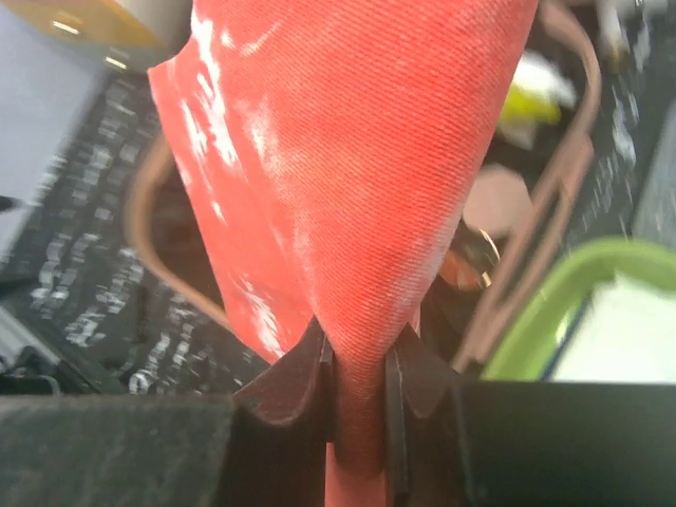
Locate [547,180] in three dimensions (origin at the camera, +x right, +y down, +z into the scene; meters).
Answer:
(0.183, -0.064, 0.388)

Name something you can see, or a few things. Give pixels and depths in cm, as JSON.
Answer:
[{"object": "red cloth", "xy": [343, 158], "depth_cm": 10.7}]

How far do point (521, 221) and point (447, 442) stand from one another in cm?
40.4

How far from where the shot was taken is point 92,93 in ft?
2.65

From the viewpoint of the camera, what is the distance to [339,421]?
0.366 ft

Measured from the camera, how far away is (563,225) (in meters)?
0.39

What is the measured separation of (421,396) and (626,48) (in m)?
0.55

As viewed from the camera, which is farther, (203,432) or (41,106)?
(41,106)

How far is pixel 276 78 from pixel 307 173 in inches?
1.09

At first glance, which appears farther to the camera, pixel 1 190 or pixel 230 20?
pixel 1 190

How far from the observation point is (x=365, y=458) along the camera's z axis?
4.56 inches

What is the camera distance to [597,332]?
397 mm

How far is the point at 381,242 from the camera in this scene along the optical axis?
10.6 centimetres

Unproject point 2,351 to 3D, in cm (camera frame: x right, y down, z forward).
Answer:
(-52.9, 15.5, 75.5)

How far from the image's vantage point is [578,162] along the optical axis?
381mm

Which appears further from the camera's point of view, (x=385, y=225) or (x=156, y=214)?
(x=156, y=214)

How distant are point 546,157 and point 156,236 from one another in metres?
0.43

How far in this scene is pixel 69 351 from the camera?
0.70 m
